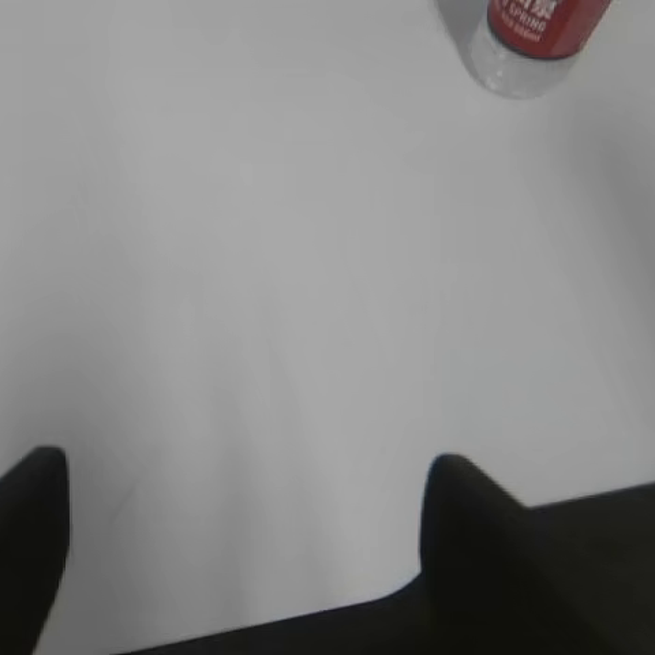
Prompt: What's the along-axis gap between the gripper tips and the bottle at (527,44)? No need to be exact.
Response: Estimated 0.30 meters.

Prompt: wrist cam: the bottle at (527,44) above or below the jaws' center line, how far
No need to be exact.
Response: Approximately 0.07 meters up.

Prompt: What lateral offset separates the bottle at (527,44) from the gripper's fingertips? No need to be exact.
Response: It's 0.15 meters right.

